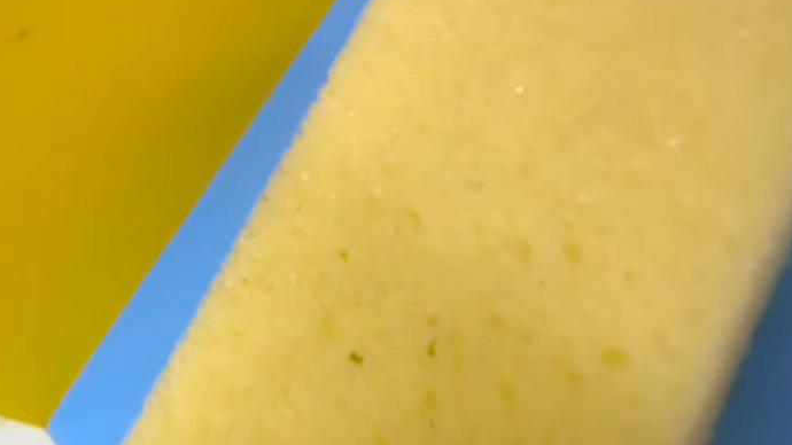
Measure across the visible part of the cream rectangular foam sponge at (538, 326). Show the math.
Actual size ≈ 6.7 cm
Endpoints: (257, 206), (718, 404)
Size in the image = √((718 - 257)² + (404 - 206)²) = 502 px
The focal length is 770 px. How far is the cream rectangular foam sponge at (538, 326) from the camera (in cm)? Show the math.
Depth = focal length · actual size / size in the image = 770 · 6.7 / 502 = 10.3 cm
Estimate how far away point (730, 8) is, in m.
0.102
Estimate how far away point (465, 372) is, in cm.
9.8
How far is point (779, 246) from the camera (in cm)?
9.1
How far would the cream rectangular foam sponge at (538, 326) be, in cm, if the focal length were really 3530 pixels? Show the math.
Depth = focal length · actual size / size in the image = 3530 · 6.7 / 502 = 47.1 cm
